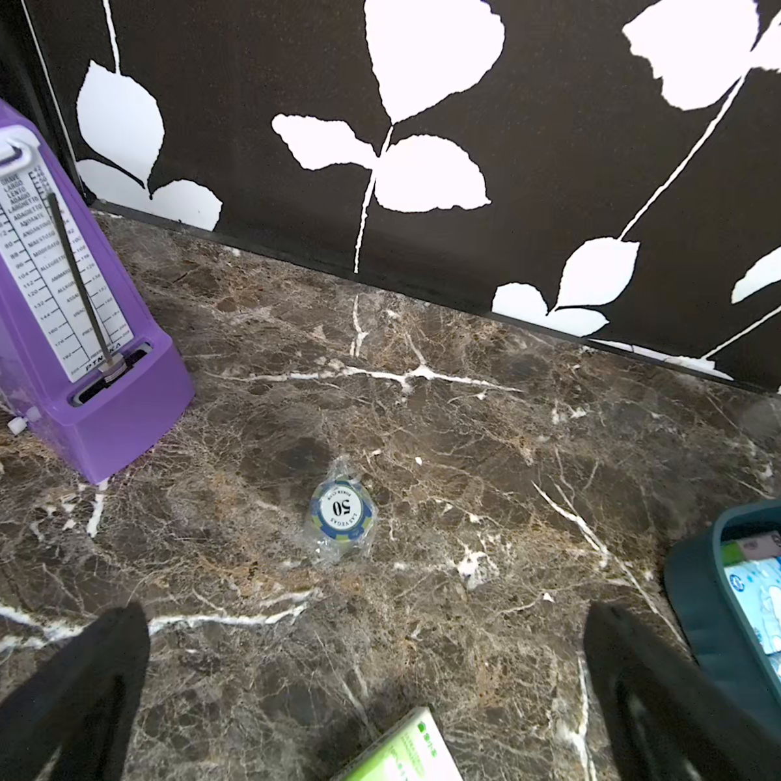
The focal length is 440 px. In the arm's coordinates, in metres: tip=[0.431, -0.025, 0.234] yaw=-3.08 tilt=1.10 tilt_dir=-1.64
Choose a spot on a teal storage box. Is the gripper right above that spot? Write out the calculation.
Teal storage box: at (756, 692)
Spot straight below the gripper: (285, 680)
Gap right in the picture ≈ 0.304 m
Gap up in the picture ≈ -0.005 m
Picture right, in the arm's axes = (cos(yaw), sin(yaw)) = (cos(-3.08), sin(-3.08)) = (-0.998, -0.062)
Picture up, in the arm's axes = (-sin(yaw), cos(yaw)) = (0.062, -0.998)
Move = gap right × picture right + gap up × picture up = 0.304 × (-0.998, -0.062) + (-0.005) × (0.062, -0.998) = (-0.304, -0.014) m
New position = tip + move = (0.431, -0.025) + (-0.304, -0.014) = (0.127, -0.039) m
Distance to move = √((-0.304)² + (-0.014)²) = 0.304 m
Lined up (within 0.02 m)? 0.304 ≥ 0.02, so no
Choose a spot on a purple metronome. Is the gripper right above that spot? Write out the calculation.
Purple metronome: at (92, 378)
Spot straight below the gripper: (285, 680)
Gap right in the picture ≈ -0.137 m
Gap up in the picture ≈ 0.137 m
Picture right, in the arm's axes = (cos(yaw), sin(yaw)) = (cos(-3.08), sin(-3.08)) = (-0.998, -0.062)
Picture up, in the arm's axes = (-sin(yaw), cos(yaw)) = (0.062, -0.998)
Move = gap right × picture right + gap up × picture up = -0.137 × (-0.998, -0.062) + 0.137 × (0.062, -0.998) = (0.145, -0.128) m
New position = tip + move = (0.431, -0.025) + (0.145, -0.128) = (0.576, -0.153) m
Distance to move = √(0.145² + (-0.128)²) = 0.193 m
Lined up (within 0.02 m)? 0.193 ≥ 0.02, so no
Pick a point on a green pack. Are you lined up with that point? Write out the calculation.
Green pack: at (409, 755)
Spot straight below the gripper: (285, 680)
Gap right in the picture ≈ 0.068 m
Gap up in the picture ≈ -0.033 m
Picture right, in the arm's axes = (cos(yaw), sin(yaw)) = (cos(-3.08), sin(-3.08)) = (-0.998, -0.062)
Picture up, in the arm's axes = (-sin(yaw), cos(yaw)) = (0.062, -0.998)
Move = gap right × picture right + gap up × picture up = 0.068 × (-0.998, -0.062) + (-0.033) × (0.062, -0.998) = (-0.070, 0.029) m
New position = tip + move = (0.431, -0.025) + (-0.070, 0.029) = (0.361, 0.004) m
Distance to move = √((-0.070)² + 0.029²) = 0.076 m
Lined up (within 0.02 m)? 0.076 ≥ 0.02, so no
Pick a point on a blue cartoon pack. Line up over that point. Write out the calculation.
Blue cartoon pack: at (765, 584)
Spot straight below the gripper: (285, 680)
Gap right in the picture ≈ 0.331 m
Gap up in the picture ≈ 0.056 m
Picture right, in the arm's axes = (cos(yaw), sin(yaw)) = (cos(-3.08), sin(-3.08)) = (-0.998, -0.062)
Picture up, in the arm's axes = (-sin(yaw), cos(yaw)) = (0.062, -0.998)
Move = gap right × picture right + gap up × picture up = 0.331 × (-0.998, -0.062) + 0.056 × (0.062, -0.998) = (-0.327, -0.076) m
New position = tip + move = (0.431, -0.025) + (-0.327, -0.076) = (0.104, -0.101) m
Distance to move = √((-0.327)² + (-0.076)²) = 0.336 m
Lined up already (within 0.02 m)? 0.336 ≥ 0.02, so no
